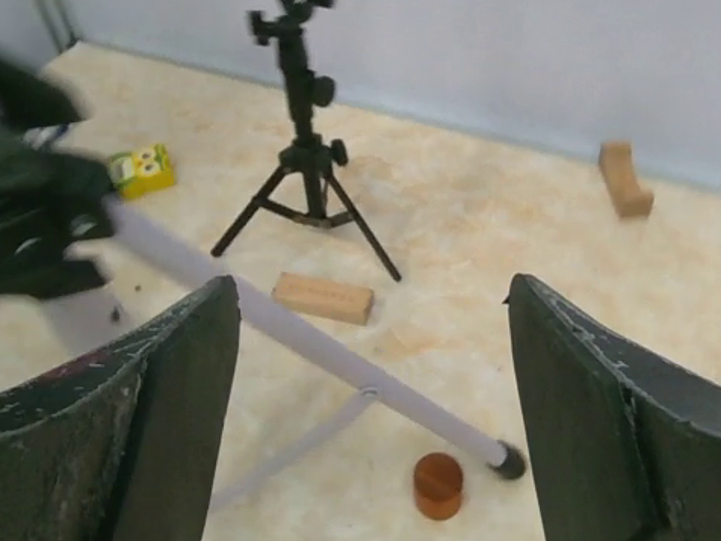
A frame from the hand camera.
L/R of the small brown cylinder at (437, 470) w.r.t. gripper = right
fingertip distance (the tan wooden block at (318, 296)) (cm) = 35.3
the small black tripod at (309, 157) left or right of hand = left
forward gap from the gripper tips along the approach axis to the small black tripod at (309, 157) (cm) = 26.5
end effector to the small brown cylinder at (437, 470) axial (cm) = 4.3
